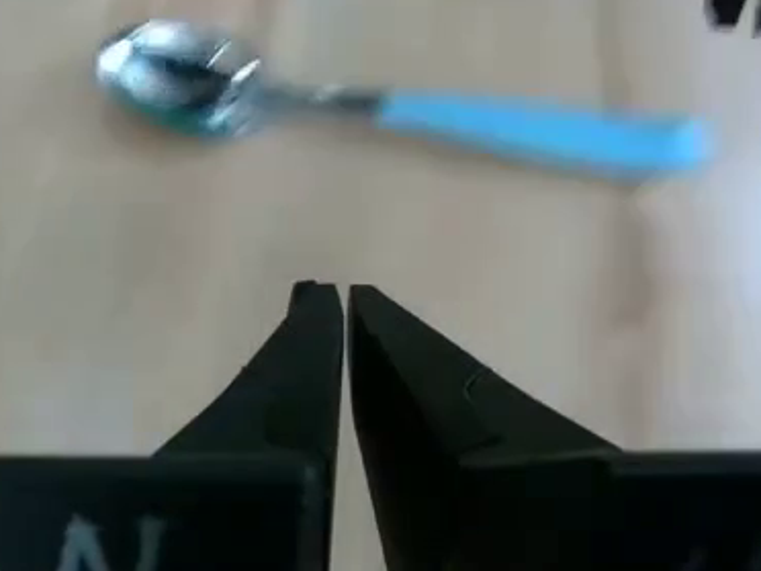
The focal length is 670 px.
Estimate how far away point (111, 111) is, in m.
0.158
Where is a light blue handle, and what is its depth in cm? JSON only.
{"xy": [512, 127], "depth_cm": 17.4}
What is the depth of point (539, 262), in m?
0.162
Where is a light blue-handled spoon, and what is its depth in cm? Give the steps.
Location: (176, 68)
Edge pixels: (96, 61), (679, 171)
Size in the image = sqrt((679 - 96)^2 + (171 - 61)^2) = 593 px
True size ≈ 15.4 cm
Distance from the camera = focal length * true size / size in the image = 670 * 15.4 / 593 = 17.4 cm
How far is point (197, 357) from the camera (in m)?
0.141
